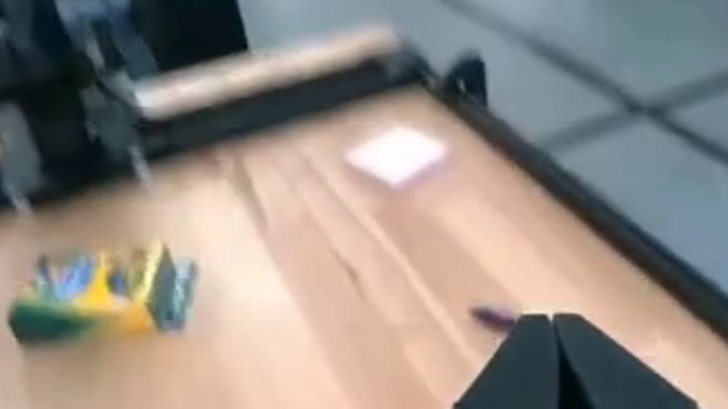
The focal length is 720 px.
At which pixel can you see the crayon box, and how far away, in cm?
[101, 292], 55.3 cm

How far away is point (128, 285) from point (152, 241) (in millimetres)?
90

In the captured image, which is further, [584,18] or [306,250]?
[584,18]

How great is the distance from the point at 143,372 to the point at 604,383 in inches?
18.99

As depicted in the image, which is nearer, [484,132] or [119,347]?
[119,347]

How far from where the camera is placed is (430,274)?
1.835 ft

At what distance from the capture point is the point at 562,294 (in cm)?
52.0

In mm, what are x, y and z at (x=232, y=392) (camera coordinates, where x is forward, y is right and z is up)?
(492, -85, -126)

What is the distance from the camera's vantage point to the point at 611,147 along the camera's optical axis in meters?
2.10

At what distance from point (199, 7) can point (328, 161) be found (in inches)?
50.34

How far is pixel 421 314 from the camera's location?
1.722 ft

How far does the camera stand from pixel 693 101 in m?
2.26

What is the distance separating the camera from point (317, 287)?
1.855 feet

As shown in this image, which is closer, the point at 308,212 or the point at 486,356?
the point at 486,356

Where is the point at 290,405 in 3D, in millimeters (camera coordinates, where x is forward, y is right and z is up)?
(476, -46, -132)

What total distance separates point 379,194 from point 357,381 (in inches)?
8.44

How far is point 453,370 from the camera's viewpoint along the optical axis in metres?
0.48

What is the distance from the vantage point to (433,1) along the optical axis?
3.12 meters
